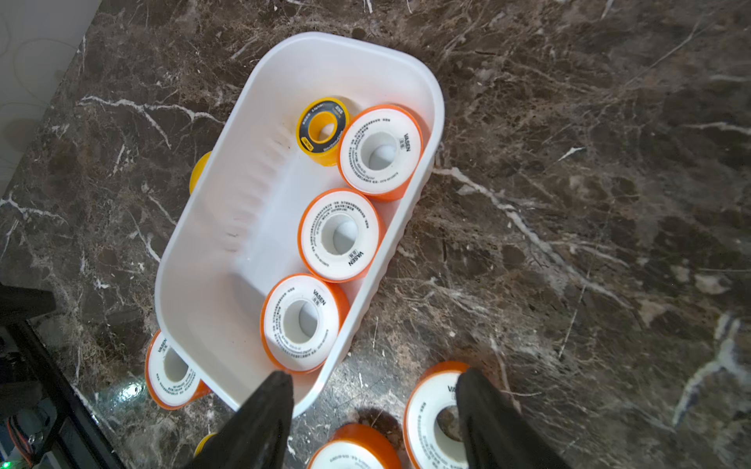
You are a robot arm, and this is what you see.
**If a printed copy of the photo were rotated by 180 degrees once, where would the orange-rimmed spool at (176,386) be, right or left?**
Right

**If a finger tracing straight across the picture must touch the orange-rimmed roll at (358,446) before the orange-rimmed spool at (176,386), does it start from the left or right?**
Right

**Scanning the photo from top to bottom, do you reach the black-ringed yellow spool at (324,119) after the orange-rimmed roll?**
No

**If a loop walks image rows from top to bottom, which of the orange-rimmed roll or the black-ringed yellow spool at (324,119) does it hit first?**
The black-ringed yellow spool

